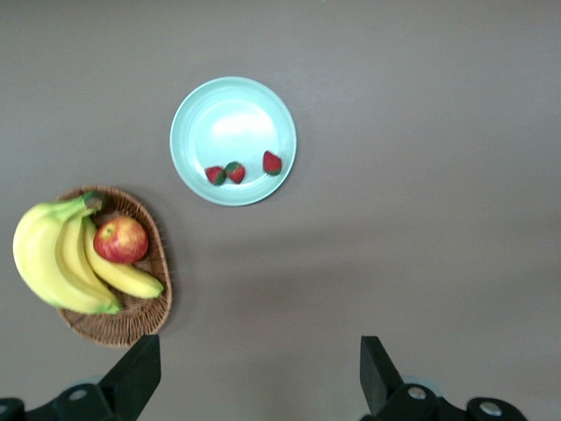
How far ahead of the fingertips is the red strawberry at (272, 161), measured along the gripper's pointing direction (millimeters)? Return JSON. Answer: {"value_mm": 373}
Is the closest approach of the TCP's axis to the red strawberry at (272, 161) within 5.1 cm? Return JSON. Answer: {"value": false}
